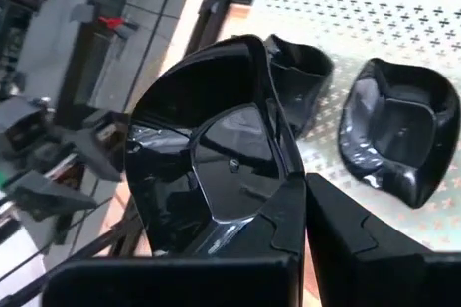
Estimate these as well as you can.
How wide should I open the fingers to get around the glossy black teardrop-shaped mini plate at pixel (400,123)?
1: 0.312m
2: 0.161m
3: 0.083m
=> 3
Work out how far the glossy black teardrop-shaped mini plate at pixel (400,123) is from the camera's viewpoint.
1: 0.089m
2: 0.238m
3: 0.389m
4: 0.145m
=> 2
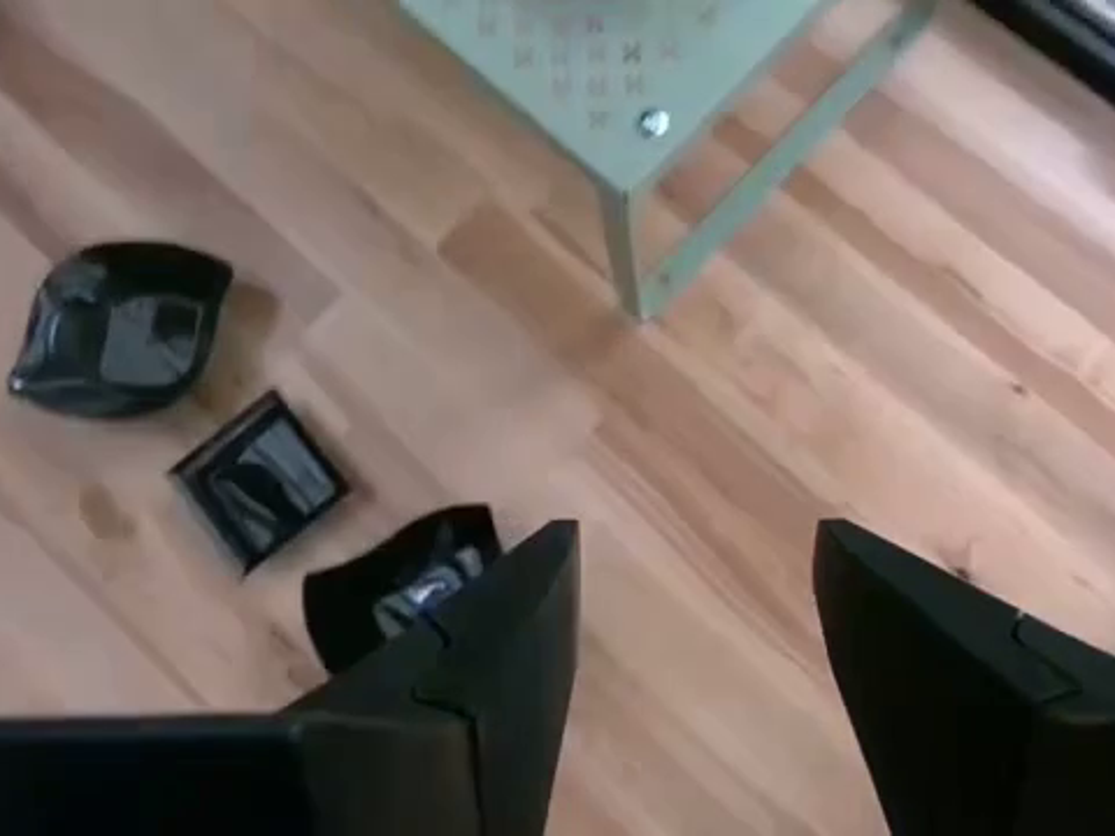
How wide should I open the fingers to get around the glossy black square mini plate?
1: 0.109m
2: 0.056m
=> 2
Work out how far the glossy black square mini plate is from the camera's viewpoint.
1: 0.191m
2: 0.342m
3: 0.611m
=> 2
